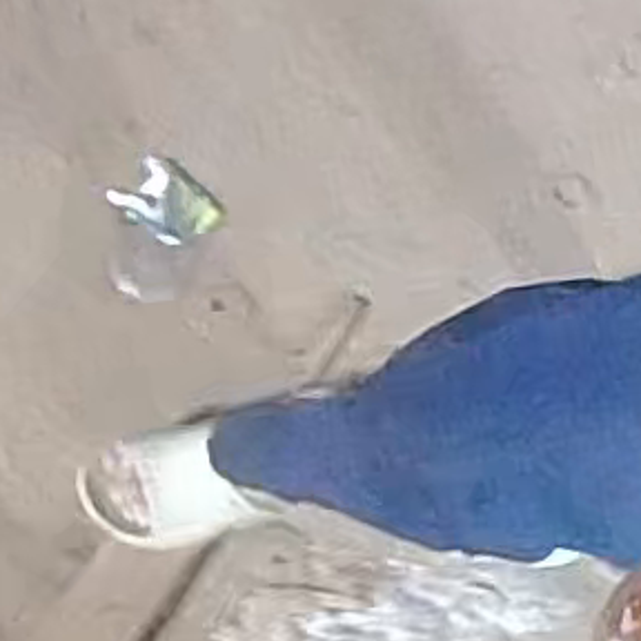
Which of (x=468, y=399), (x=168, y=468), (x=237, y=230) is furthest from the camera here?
(x=237, y=230)

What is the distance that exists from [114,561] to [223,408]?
0.163 metres

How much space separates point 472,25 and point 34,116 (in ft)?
1.486

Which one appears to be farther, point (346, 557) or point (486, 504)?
point (346, 557)

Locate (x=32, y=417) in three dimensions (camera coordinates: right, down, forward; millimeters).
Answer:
(-258, 87, 1122)

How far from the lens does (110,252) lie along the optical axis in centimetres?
116.4

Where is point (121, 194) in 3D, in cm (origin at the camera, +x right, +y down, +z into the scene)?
(-18.9, -12.0, 118.5)

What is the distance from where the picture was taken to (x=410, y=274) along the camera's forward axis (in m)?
1.179

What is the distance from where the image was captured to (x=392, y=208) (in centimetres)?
121.3

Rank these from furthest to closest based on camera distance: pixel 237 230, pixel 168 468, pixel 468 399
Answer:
pixel 237 230 > pixel 168 468 > pixel 468 399

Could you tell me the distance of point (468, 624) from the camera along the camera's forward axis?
3.678 feet

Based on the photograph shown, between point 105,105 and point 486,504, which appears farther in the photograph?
point 105,105

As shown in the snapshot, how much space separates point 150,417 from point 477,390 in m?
0.584

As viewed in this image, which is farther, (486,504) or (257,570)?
(257,570)

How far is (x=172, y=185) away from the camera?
1.177 m

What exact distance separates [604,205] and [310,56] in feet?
1.069

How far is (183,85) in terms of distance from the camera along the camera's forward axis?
1232 mm

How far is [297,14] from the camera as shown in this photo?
50.04 inches

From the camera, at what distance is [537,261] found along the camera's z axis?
1195mm

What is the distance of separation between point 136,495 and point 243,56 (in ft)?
1.545

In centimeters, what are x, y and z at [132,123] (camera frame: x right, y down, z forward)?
(-18.3, -19.2, 121.1)

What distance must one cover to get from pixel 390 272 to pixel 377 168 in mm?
115

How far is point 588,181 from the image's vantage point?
1221mm
